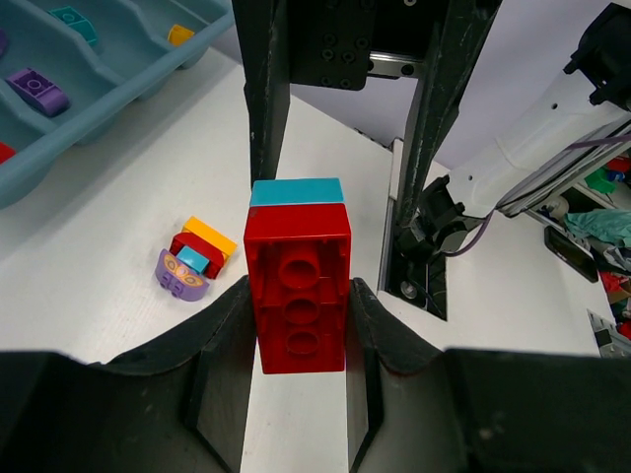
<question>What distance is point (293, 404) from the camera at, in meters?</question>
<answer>0.417 m.</answer>
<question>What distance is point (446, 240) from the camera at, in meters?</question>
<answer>0.541 m.</answer>
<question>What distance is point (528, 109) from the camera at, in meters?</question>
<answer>0.437 m.</answer>
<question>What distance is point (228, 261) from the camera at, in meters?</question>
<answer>0.474 m.</answer>
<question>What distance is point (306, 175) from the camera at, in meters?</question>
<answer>0.626 m.</answer>
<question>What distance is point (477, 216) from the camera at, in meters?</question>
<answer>0.512 m.</answer>
